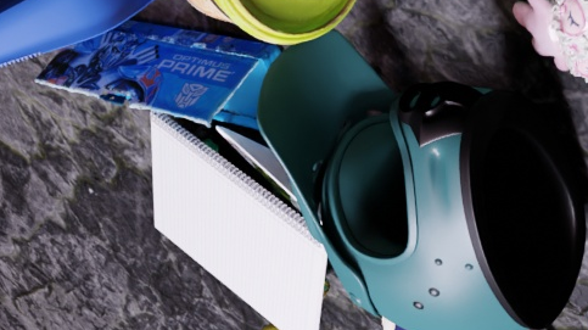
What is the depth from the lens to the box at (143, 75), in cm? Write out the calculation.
Opposite edges: (36, 76), (258, 126)
True span across the view ≈ 21.9 cm
Span in the image = √((258 - 36)² + (126 - 76)²) = 228 px
Focal length ≈ 1120 px
Depth = focal length · true span / span in the image = 1120 · 21.9 / 228 = 107.6 cm
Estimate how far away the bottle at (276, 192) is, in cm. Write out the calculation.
Opposite edges: (213, 125), (325, 286)
True span across the view ≈ 20.8 cm
Span in the image = √((325 - 213)² + (286 - 125)²) = 196 px
Depth = focal length · true span / span in the image = 1120 · 20.8 / 196 = 118.9 cm
